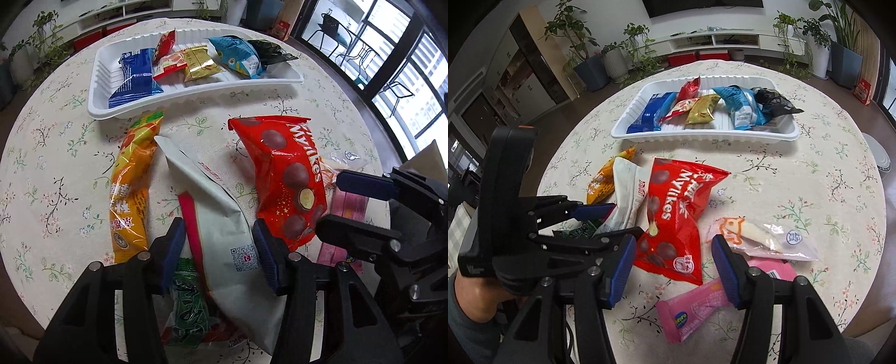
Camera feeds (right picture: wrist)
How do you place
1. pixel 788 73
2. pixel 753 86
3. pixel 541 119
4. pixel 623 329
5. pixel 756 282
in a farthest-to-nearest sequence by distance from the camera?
1. pixel 541 119
2. pixel 788 73
3. pixel 753 86
4. pixel 623 329
5. pixel 756 282

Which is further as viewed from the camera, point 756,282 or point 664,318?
point 664,318

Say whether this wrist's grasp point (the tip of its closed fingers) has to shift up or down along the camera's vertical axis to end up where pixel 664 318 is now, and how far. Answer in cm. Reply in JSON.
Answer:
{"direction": "down", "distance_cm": 6.1}

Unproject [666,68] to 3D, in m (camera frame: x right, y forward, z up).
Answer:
(-0.073, 1.658, 1.504)

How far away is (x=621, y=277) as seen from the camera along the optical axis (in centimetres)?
7.8

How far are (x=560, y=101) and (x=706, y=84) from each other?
3222 millimetres

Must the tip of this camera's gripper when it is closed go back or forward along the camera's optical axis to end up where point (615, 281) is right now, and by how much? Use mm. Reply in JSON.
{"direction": "back", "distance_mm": 60}

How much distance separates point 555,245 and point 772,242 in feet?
0.561

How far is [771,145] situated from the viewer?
0.636 ft

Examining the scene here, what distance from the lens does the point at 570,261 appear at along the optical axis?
0.097 metres

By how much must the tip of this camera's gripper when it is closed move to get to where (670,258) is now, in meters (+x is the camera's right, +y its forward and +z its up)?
(-0.002, 0.003, -0.015)

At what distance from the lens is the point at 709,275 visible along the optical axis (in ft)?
0.459

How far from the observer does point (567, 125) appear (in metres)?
1.684

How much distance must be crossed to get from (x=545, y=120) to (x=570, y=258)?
11.210ft

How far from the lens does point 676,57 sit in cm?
154.3

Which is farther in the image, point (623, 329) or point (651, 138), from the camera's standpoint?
point (651, 138)

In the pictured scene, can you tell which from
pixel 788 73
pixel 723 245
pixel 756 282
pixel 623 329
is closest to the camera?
pixel 756 282

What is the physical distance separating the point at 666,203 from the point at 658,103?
19.9 centimetres

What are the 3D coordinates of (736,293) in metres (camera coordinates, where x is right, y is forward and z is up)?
(0.029, 0.063, -0.044)

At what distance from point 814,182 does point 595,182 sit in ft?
0.898

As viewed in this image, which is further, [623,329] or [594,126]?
[594,126]

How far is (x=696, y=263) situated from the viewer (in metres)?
0.132

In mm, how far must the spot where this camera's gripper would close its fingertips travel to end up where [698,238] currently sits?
23

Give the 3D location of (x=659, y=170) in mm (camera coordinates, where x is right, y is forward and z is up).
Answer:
(-11, 149, 21)

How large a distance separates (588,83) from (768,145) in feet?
8.563

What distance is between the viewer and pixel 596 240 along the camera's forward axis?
12.6cm

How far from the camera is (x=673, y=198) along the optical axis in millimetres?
132
